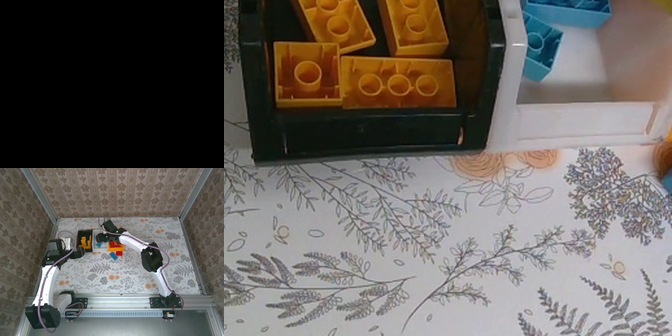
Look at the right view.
Determine the distance from pixel (285,83) to pixel (574,100). (in centimeters)
18.5cm
Which is closer to the camera if you compare pixel (623,39) and pixel (348,30)?
pixel (348,30)
Depth estimate for pixel (487,203), please. (in centimeters)
30.4cm
